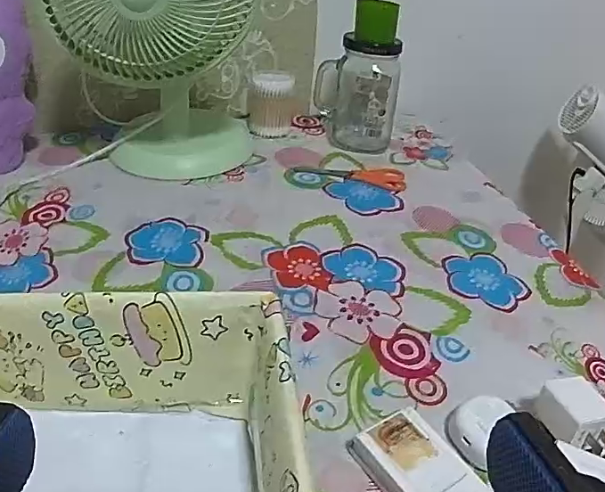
Input: how far between the surface at [368, 258] and the surface at [112, 30]
Report lengths in inches. Answer in JSON.
Output: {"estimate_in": 12.3}
Input: From this vantage point, how far off is the surface at [112, 30]? Report lengths in inches. Answer in JSON.
Output: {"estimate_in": 17.7}
Input: Depth estimate for the surface at [189, 300], please. Report lengths in inches. Answer in JSON.
Output: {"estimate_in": 10.9}
Input: Is the surface at [368, 258] located more distant from the camera compared to the surface at [236, 178]? Answer in JSON.
Output: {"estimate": false}
Input: Can you tell how far the surface at [379, 94] is from the camera? Report lengths in inches. Answer in JSON.
Output: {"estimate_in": 25.2}
Input: From where this photo was taken, how far away is the surface at [484, 395]? Report lengths in inches. Answer in JSON.
Output: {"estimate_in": 13.3}
